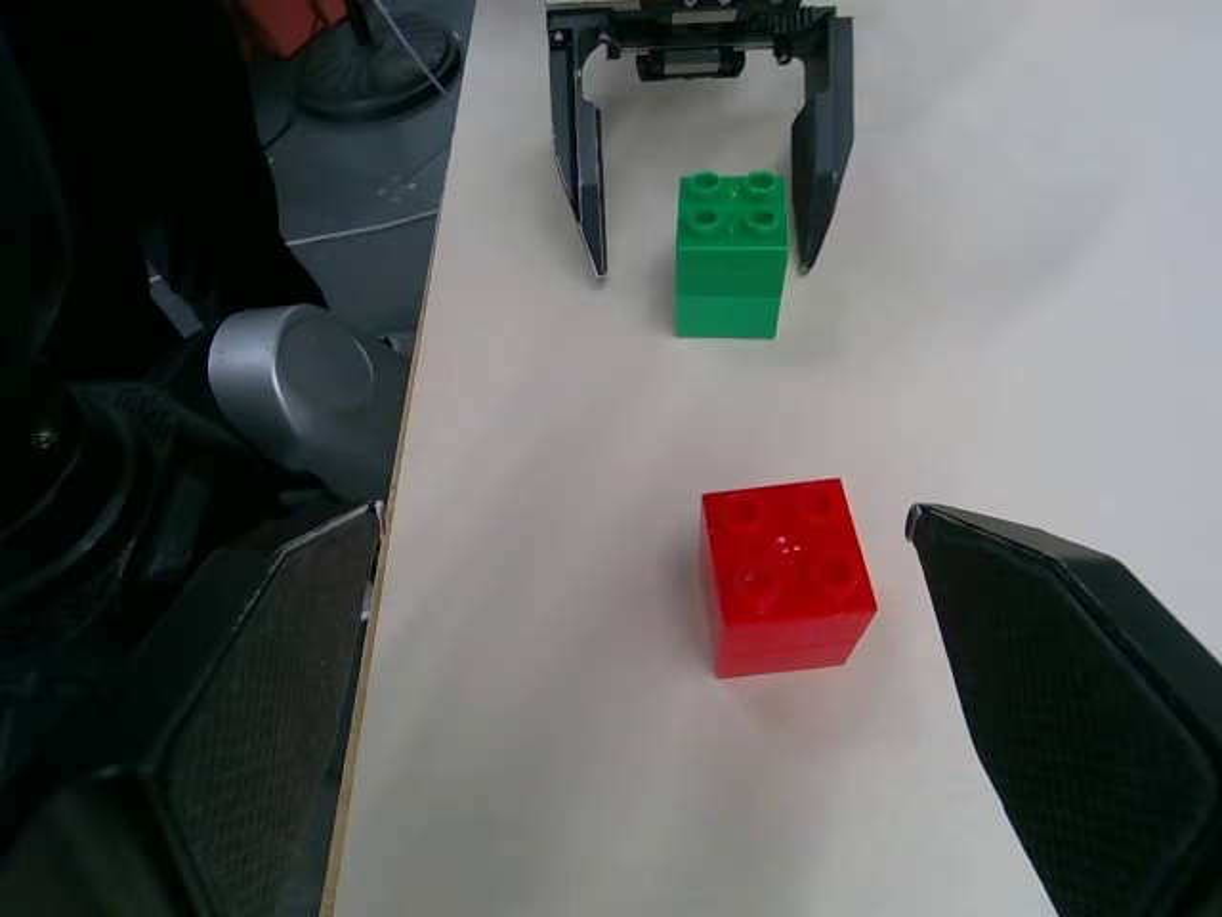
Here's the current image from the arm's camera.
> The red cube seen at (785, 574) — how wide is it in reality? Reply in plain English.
The span of the red cube seen at (785, 574) from edge to edge is 3 centimetres.
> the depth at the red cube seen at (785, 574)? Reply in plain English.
The red cube seen at (785, 574) appears at a camera distance of 15 centimetres.
